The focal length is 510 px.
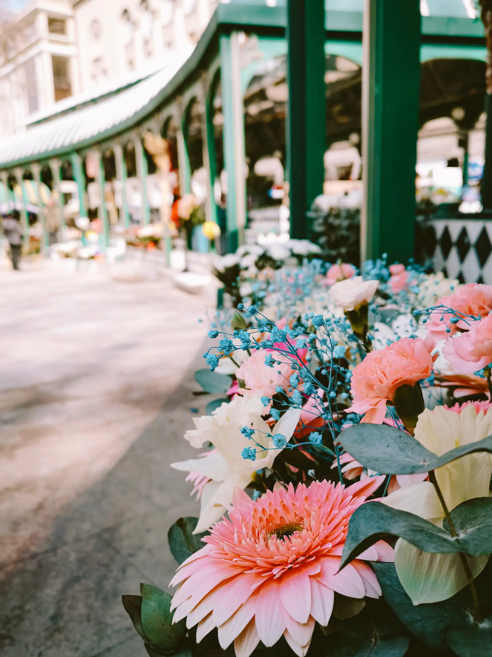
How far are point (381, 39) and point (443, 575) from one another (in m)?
2.48

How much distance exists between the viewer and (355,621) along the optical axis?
55 centimetres

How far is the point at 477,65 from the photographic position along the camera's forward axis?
824 centimetres

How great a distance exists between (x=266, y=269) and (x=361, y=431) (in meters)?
3.15

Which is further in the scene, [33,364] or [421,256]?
[33,364]

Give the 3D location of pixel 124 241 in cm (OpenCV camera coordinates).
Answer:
(-342, -244, 1442)

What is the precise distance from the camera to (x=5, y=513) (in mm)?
2125

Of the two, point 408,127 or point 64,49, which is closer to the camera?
point 408,127

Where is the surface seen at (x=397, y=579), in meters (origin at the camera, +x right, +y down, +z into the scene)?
(0.15, 0.26, 0.52)

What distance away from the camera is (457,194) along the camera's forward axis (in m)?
12.1

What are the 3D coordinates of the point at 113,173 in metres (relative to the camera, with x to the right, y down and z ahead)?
(-5.42, -6.32, 20.92)

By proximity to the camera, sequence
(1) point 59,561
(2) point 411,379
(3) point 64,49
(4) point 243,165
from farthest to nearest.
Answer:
1. (3) point 64,49
2. (4) point 243,165
3. (1) point 59,561
4. (2) point 411,379

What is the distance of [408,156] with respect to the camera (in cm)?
252

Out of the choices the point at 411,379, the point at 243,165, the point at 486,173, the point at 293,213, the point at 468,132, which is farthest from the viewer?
the point at 468,132

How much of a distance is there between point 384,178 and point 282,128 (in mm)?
11499

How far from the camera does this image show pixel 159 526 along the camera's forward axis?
1.97 metres

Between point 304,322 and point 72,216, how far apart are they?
2167 cm

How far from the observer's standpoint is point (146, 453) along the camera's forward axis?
2.70m

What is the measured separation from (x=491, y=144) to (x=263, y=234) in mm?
4313

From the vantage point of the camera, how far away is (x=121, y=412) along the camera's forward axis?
332cm

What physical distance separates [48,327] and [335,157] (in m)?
13.9

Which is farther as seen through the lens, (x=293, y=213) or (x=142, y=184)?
(x=142, y=184)

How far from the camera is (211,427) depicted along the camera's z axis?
2.54 feet
